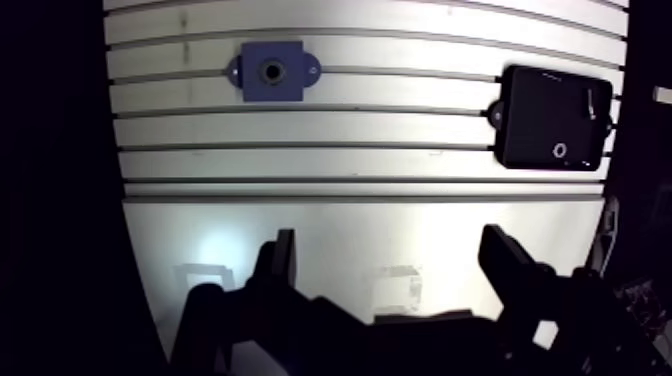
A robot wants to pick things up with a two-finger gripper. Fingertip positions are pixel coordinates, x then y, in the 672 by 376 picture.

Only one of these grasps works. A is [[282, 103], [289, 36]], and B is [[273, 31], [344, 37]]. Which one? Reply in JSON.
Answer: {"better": "A", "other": "slips"}

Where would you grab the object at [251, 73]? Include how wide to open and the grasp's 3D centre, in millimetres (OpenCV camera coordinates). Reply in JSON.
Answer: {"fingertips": [[264, 35], [265, 105]], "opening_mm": 90, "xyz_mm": [-71, -153, 464]}

